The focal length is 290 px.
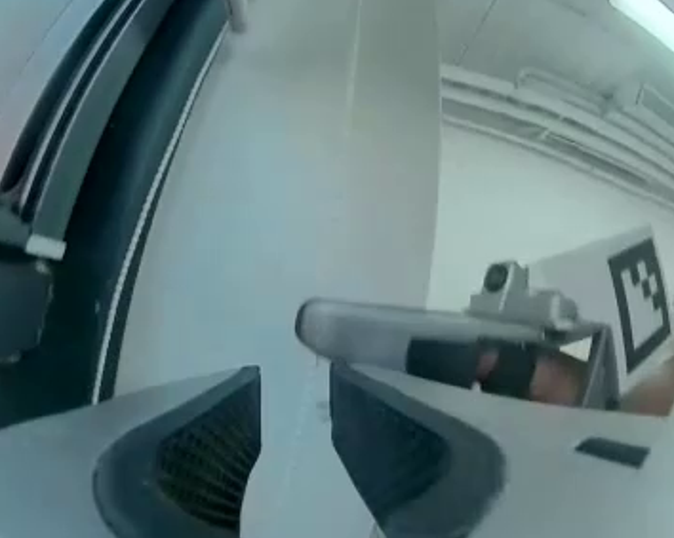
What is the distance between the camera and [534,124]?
1.737 metres

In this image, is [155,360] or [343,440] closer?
[343,440]

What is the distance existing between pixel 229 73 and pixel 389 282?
0.242 m

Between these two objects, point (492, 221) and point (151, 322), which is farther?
point (492, 221)

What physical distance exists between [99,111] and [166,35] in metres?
0.112

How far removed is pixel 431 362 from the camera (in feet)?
0.361

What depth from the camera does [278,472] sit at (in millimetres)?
198

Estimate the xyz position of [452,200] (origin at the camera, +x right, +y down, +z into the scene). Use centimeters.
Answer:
(79.0, -44.8, 188.4)

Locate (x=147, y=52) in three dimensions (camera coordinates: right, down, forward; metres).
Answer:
(-0.166, -0.194, 0.178)

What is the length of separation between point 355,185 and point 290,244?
70 mm

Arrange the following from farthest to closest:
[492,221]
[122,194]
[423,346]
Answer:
[492,221], [122,194], [423,346]

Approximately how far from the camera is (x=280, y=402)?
202 mm

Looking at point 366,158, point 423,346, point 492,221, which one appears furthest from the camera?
point 492,221

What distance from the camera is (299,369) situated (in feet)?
0.674

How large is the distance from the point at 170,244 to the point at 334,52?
0.780ft

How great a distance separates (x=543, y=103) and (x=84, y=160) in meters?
2.244

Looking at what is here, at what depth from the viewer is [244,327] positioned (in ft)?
0.675

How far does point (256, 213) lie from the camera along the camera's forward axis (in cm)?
21.4

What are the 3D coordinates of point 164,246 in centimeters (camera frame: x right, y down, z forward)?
(-13.8, -1.6, 20.4)

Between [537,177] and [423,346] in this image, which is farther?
[537,177]

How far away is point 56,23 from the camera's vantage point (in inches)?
4.51

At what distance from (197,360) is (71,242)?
133 millimetres

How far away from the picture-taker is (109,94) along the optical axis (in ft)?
0.483
